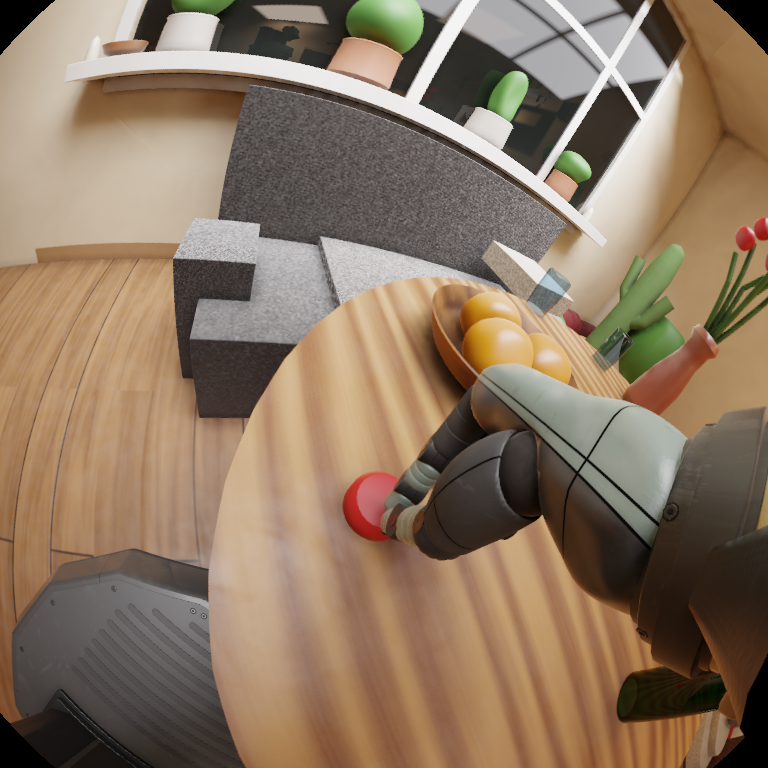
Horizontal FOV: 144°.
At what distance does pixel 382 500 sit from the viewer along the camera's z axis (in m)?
0.211

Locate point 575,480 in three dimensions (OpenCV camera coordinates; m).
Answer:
(0.046, 0.023, 0.060)

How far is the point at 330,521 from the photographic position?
0.671 ft

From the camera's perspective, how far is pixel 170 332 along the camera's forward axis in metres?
0.800

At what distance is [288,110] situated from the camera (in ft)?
1.765

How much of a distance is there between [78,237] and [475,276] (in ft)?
5.778

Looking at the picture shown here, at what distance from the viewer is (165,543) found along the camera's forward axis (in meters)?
0.467

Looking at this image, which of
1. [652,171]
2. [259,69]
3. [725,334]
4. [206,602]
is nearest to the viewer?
[206,602]

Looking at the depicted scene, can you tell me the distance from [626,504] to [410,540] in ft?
0.346

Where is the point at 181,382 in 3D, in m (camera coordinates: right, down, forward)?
(-0.564, -0.004, 0.721)

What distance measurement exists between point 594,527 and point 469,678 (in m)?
0.219

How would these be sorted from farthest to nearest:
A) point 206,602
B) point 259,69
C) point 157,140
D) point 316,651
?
point 157,140 > point 259,69 > point 206,602 > point 316,651

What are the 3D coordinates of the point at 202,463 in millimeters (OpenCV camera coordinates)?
(-432, 189, 620)

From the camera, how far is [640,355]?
1378 mm

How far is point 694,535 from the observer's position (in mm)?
28

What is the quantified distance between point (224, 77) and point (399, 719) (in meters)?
1.393

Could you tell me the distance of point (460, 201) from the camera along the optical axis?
0.907 metres

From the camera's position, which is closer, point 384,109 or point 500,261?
point 384,109

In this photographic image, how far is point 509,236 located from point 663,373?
81.6 centimetres

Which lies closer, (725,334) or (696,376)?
(725,334)

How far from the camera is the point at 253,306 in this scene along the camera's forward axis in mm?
618

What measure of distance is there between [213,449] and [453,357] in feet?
2.047

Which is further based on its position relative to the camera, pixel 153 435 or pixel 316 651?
pixel 153 435
